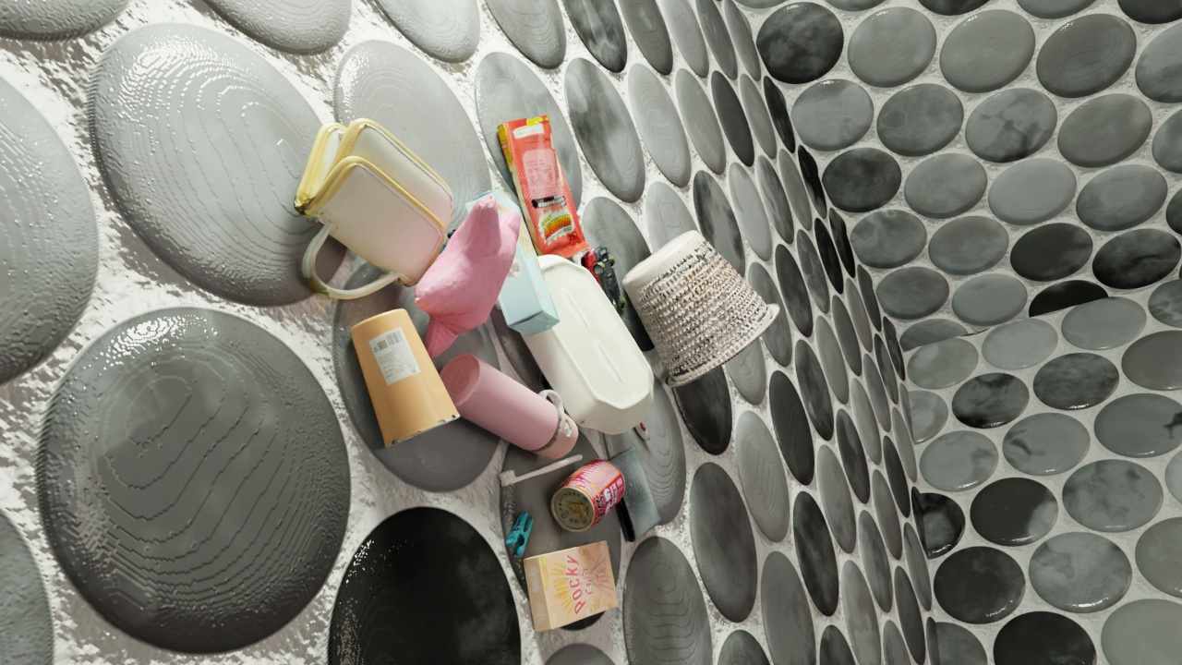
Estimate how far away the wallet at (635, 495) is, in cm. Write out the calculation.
Edge pixels: (617, 454), (644, 535)
Physical span ≈ 12.3 cm
Span in the image = sqrt((644 - 617)^2 + (535 - 454)^2) = 85 px
Focal length ≈ 850 px
Distance = focal length * physical span / span in the image = 850 * 12.3 / 85 = 123.0 cm
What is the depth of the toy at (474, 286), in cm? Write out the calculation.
Edge pixels: (516, 210), (424, 342)
Physical span ≈ 17.5 cm
Span in the image = sqrt((516 - 424)^2 + (342 - 210)^2) = 161 px
Distance = focal length * physical span / span in the image = 850 * 17.5 / 161 = 92.4 cm
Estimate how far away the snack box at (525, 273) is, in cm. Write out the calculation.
Edge pixels: (486, 191), (537, 333)
Physical span ≈ 18.7 cm
Span in the image = sqrt((537 - 486)^2 + (333 - 191)^2) = 151 px
Distance = focal length * physical span / span in the image = 850 * 18.7 / 151 = 105.3 cm
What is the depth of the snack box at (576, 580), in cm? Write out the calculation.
Edge pixels: (528, 598), (614, 579)
Physical span ≈ 10.7 cm
Span in the image = sqrt((614 - 528)^2 + (598 - 579)^2) = 88 px
Distance = focal length * physical span / span in the image = 850 * 10.7 / 88 = 103.4 cm
